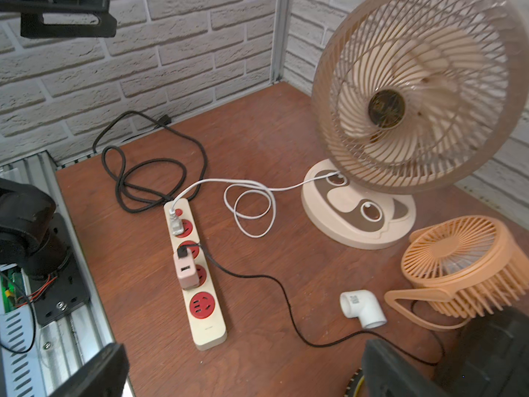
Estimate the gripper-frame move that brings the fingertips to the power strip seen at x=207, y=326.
55 millimeters to the left, 191 millimeters down, 177 millimeters forward
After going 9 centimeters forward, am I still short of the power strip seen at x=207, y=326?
Yep
